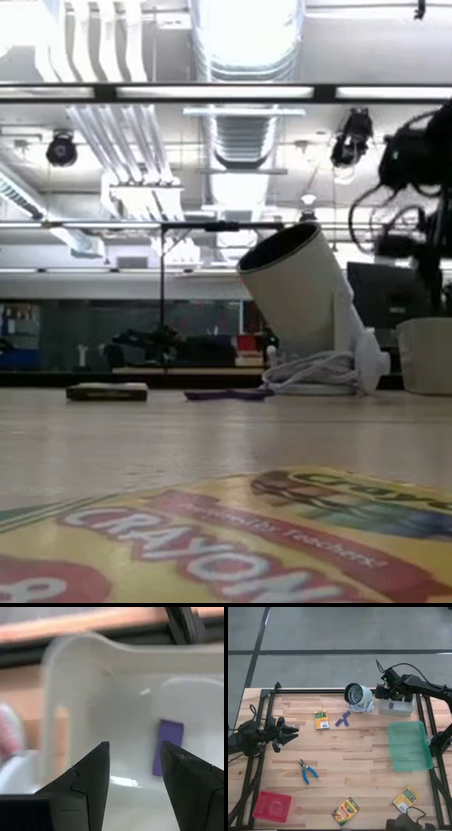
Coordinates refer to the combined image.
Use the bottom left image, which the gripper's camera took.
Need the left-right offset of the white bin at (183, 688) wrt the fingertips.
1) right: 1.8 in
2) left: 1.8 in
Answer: 1)
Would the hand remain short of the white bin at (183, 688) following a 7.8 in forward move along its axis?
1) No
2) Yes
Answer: 1)
